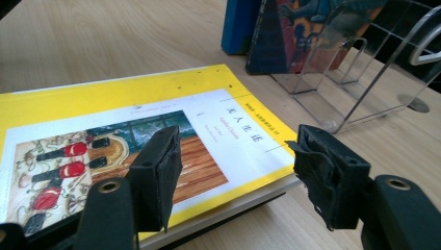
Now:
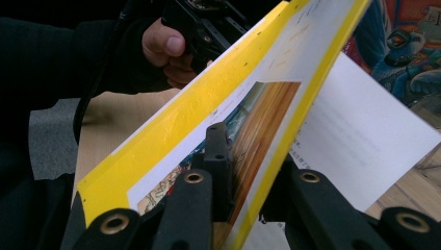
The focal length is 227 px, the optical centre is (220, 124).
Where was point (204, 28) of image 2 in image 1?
out of view
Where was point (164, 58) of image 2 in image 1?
out of view
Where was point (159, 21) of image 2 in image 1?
out of view
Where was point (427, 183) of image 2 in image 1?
[345, 94]
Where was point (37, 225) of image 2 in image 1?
out of view
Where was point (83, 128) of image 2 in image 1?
out of view
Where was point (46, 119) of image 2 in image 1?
out of view
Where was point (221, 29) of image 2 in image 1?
out of view
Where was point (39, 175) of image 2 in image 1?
out of view
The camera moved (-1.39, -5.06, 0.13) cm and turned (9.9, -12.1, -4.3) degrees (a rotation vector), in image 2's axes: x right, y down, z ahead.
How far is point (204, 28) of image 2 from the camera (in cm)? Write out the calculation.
Same point in image 1: out of view, so can't triangulate
Estimated depth ≈ 20.4 cm
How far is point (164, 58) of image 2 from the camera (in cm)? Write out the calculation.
Same point in image 1: out of view, so can't triangulate
Estimated depth ≈ 24.7 cm
